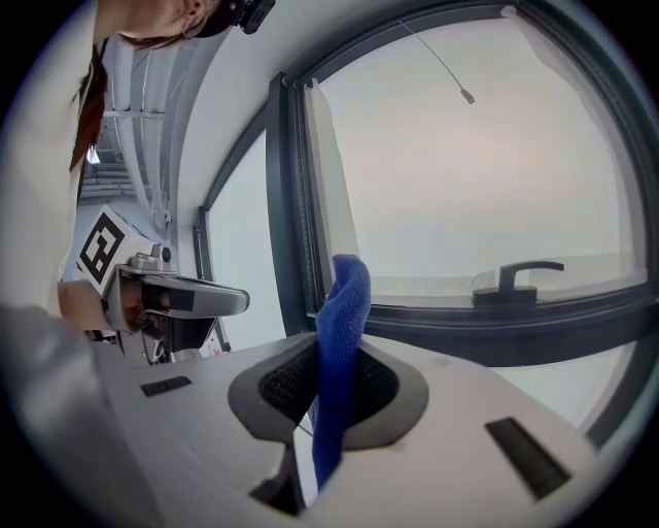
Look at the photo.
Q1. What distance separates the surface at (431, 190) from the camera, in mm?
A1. The depth is 262 mm.

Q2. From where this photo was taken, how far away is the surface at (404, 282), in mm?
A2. It's 320 mm away.

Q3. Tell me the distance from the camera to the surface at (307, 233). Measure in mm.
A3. Close to 390 mm.

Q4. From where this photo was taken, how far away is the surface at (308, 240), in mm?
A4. Approximately 391 mm.

